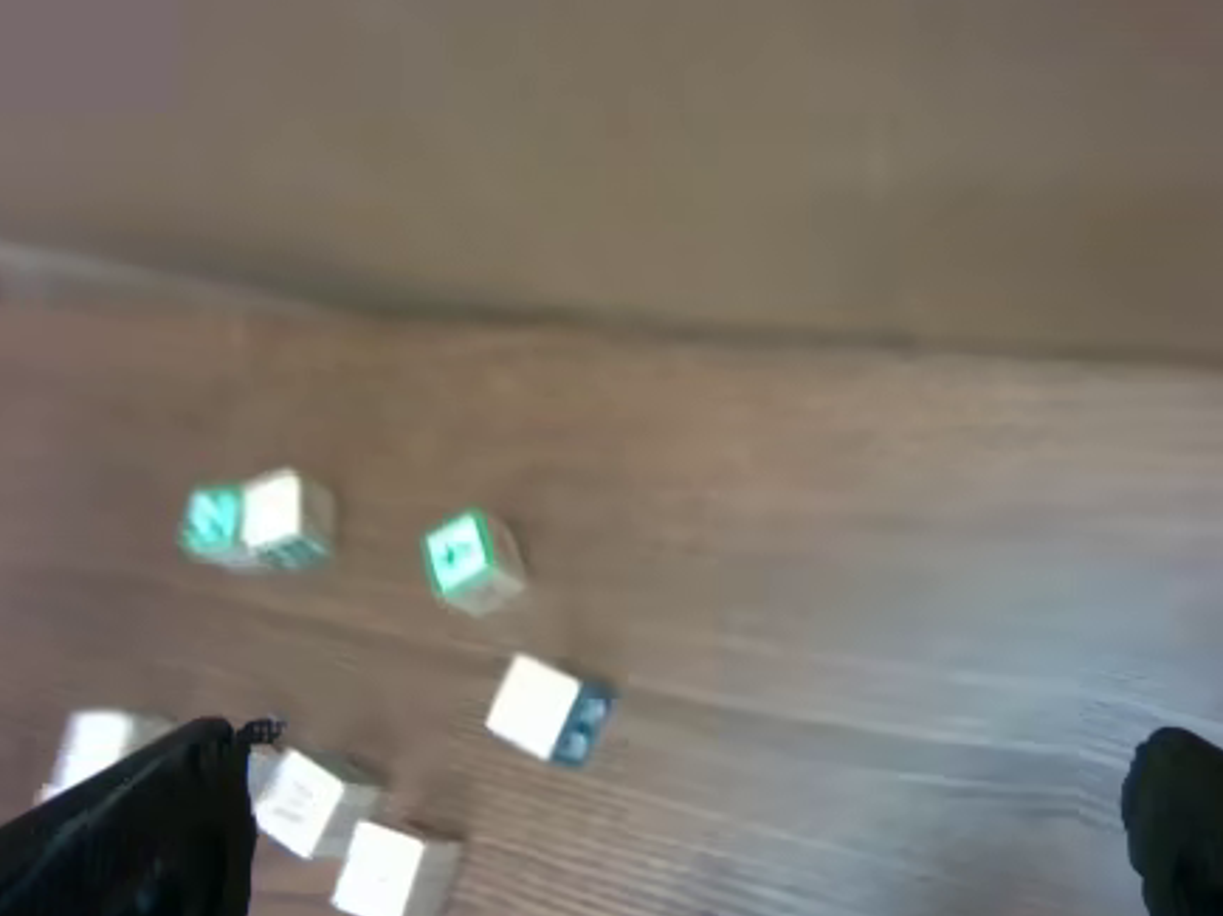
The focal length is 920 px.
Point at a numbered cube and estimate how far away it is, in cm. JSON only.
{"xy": [472, 551], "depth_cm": 38.6}
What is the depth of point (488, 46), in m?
0.29
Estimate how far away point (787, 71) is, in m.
0.26
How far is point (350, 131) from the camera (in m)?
0.36
